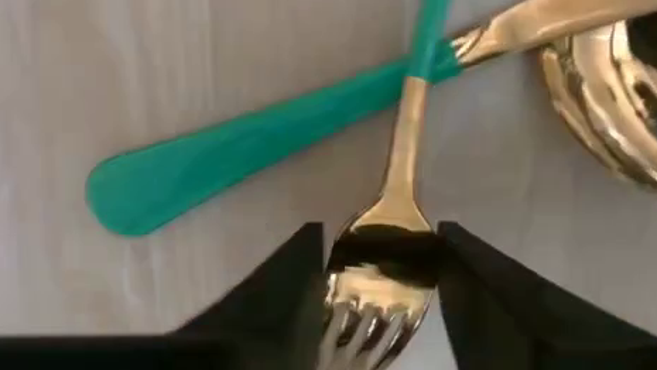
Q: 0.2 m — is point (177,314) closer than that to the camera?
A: Yes.
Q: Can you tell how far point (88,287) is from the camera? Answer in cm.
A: 13.7 cm.
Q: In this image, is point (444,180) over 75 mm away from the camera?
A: Yes.
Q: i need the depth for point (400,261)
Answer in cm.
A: 9.8 cm.
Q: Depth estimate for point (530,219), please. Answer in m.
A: 0.124 m.
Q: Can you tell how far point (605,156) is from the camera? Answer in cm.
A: 10.3 cm.
